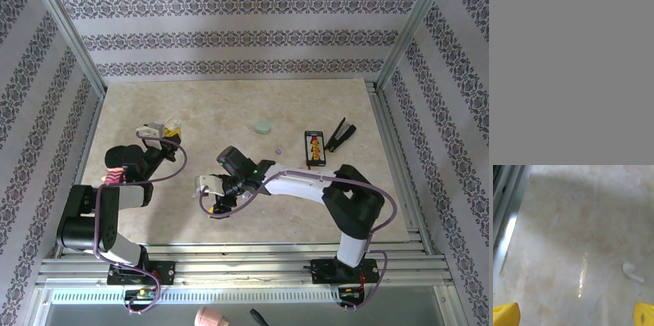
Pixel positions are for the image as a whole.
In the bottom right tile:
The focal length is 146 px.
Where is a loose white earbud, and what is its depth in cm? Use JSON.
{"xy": [631, 272], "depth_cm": 18.3}
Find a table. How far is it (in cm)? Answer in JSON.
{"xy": [568, 220], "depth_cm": 20.9}
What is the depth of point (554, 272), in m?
0.18
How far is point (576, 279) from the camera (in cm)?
18.1
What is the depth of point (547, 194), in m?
0.22
